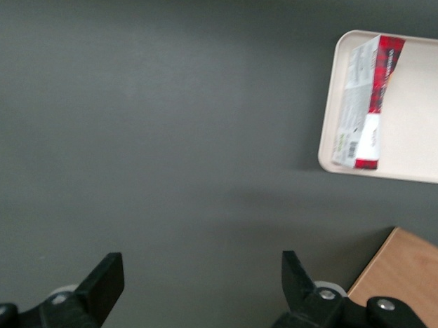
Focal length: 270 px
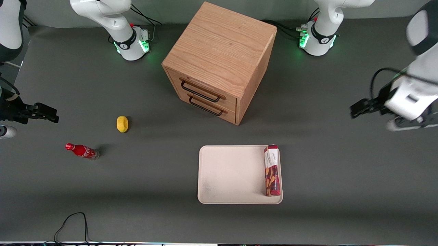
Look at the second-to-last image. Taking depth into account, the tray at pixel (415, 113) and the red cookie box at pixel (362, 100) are 15.2 cm apart.
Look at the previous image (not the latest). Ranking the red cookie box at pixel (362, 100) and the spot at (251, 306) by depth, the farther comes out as the spot at (251, 306).
